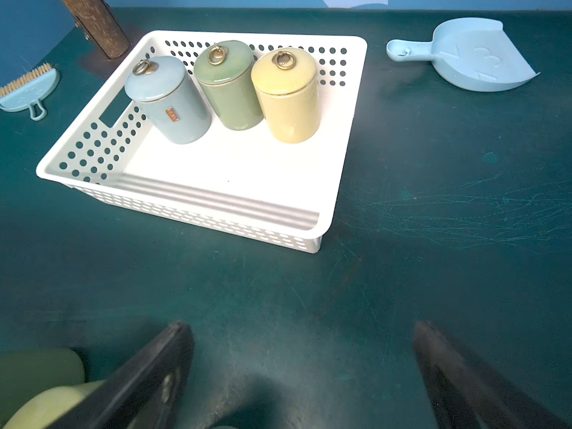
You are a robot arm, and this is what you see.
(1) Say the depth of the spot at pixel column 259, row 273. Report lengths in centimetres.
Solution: 28.4 cm
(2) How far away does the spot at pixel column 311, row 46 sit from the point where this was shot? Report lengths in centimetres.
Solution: 31.4 cm
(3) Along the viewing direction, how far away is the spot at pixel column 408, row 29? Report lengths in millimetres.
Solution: 422 mm
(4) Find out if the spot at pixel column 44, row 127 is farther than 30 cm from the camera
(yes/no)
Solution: Yes
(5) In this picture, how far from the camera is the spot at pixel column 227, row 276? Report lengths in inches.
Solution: 11.3 in
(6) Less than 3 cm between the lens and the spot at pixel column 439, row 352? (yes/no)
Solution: No
